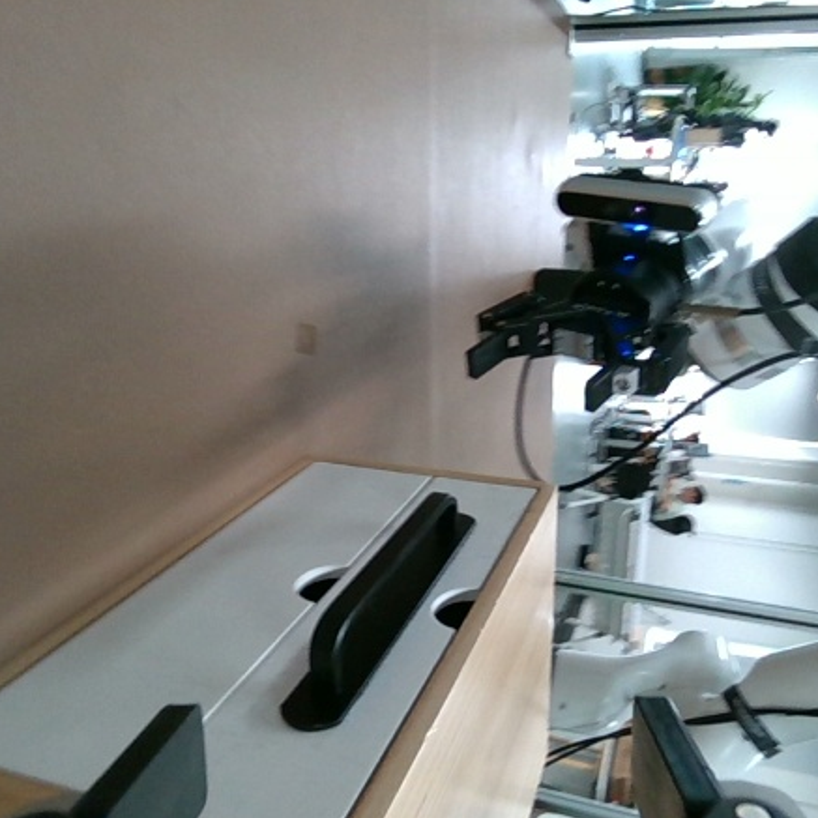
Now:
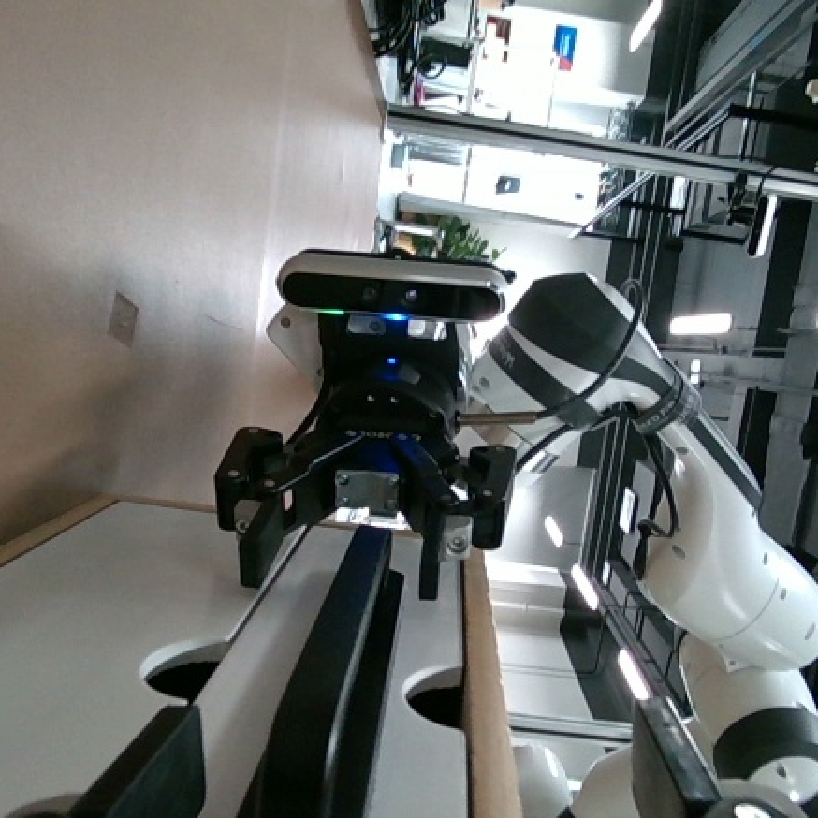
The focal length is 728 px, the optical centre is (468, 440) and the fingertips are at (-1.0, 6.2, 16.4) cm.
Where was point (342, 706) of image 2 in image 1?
[351, 618]
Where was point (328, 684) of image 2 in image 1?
[349, 605]
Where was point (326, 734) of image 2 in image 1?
[336, 632]
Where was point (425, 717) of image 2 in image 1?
[440, 622]
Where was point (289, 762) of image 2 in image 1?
[318, 645]
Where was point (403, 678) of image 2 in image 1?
[438, 595]
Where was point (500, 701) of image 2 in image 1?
[490, 610]
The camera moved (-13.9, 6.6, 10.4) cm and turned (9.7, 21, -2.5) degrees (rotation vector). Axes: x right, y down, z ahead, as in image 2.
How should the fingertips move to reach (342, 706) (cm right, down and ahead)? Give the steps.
Match in image 1: (351, 618)
Lens distortion: small
Without the rotation = (351, 618) rotated by (-9.7, -21, 2.5) degrees = (13, 782)
Shift in x = 13 - 342 = -329 px
Pixels from centre = 13 - 468 = -455 px
Depth = (focal length * move right - pixels from centre * move ahead) / shift = (728 * (-13.9) - (-455) * 10.4) / (-329) = (-10119.2 - (-4732)) / (-329) = -5387.2 / (-329) = 16.4 cm
Right of the camera = (x - centre x) * depth / focal length = (342 - 468) * 16.4 / 728 = -2.8 cm
Down from the camera = (y - centre y) * depth / focal length = (706 - 440) * 16.4 / 728 = 6.0 cm
From the fingertips = (right, down, depth) - fingertips = (-2.8, 6.0, 16.4) - (-1.0, 6.2, 16.4) = (-1.8, -0.2, 0.0) cm
Would closing now pinch that exact spot? yes
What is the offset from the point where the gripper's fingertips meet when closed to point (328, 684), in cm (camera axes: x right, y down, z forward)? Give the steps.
Match in image 1: (349, 605)
Lens distortion: small
Without the rotation = (349, 605) rotated by (-9.7, -21, 2.5) degrees = (12, 766)
Shift in x = 12 - 328 = -316 px
Pixels from centre = 12 - 468 = -456 px
Depth = (focal length * move right - pixels from centre * move ahead) / shift = (728 * (-13.9) - (-456) * 10.4) / (-316) = (-10119.2 - (-4742.4)) / (-316) = -5376.8 / (-316) = 17.0 cm
Right of the camera = (x - centre x) * depth / focal length = (328 - 468) * 17.0 / 728 = -3.3 cm
Down from the camera = (y - centre y) * depth / focal length = (684 - 440) * 17.0 / 728 = 5.7 cm
From the fingertips = (right, down, depth) - fingertips = (-3.3, 5.7, 17.0) - (-1.0, 6.2, 16.4) = (-2.3, -0.5, 0.6) cm
Would closing now pinch that exact spot? maybe
